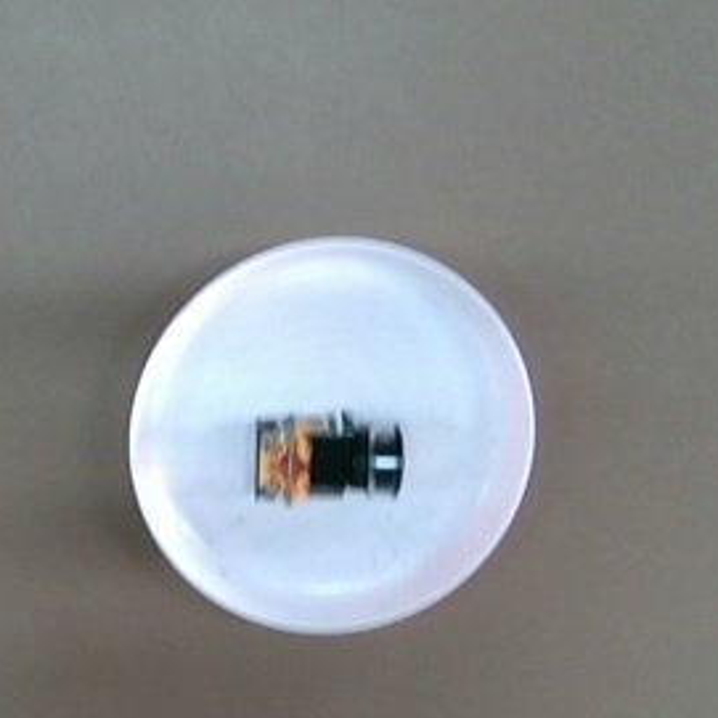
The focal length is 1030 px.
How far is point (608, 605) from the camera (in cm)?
51.8
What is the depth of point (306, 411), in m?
0.483
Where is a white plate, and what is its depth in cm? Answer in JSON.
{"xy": [366, 327], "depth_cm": 47.0}
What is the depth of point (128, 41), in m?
0.432
